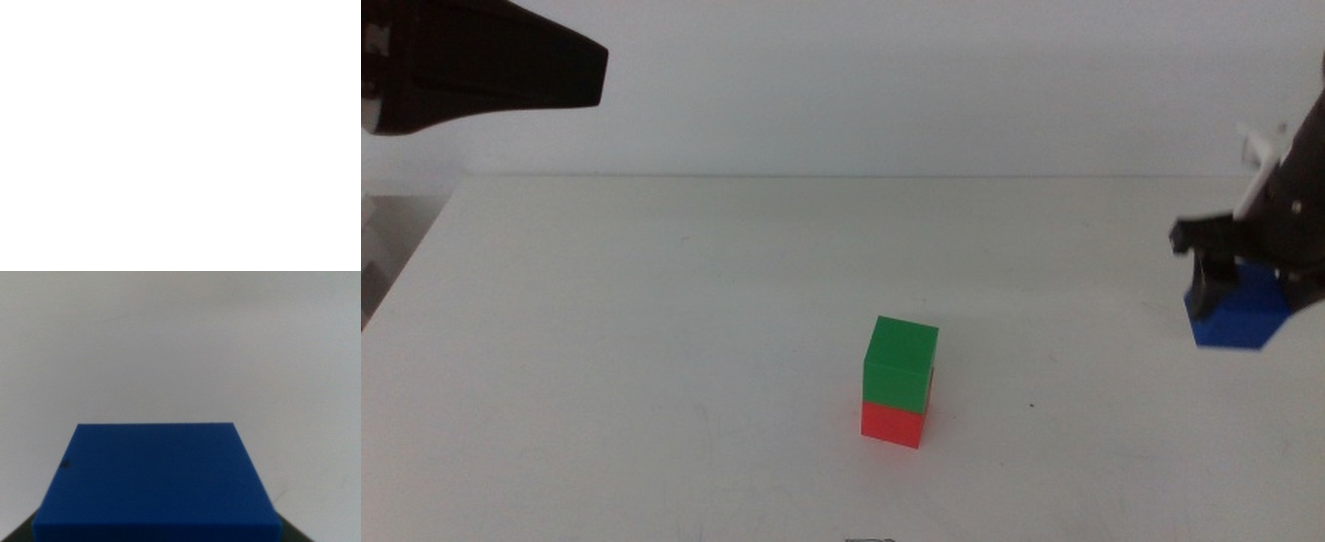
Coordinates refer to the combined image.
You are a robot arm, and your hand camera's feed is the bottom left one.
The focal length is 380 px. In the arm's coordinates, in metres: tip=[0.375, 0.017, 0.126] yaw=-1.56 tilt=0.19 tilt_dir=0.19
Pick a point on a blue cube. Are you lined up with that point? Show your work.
Blue cube: at (158, 491)
Where the gripper would land: (151, 526)
Offset right in the image ~ 0.001 m
Offset up in the image ~ 0.015 m
Image right, in the arm's axes = (cos(yaw), sin(yaw)) = (cos(-1.56), sin(-1.56)) = (0.011, -1.000)
Image up, in the arm's axes = (-sin(yaw), cos(yaw)) = (1.000, 0.011)
Move = offset right * image right + offset up * image up = 0.001 * (0.011, -1.000) + 0.015 * (1.000, 0.011) = (0.015, -0.001) m
New position = tip + move = (0.375, 0.017) + (0.015, -0.001) = (0.390, 0.016) m
Length of the move = sqrt(0.015**2 + (-0.001)**2) = 0.015 m
Lined up (within 0.02 m)? 0.015 < 0.02, so yes
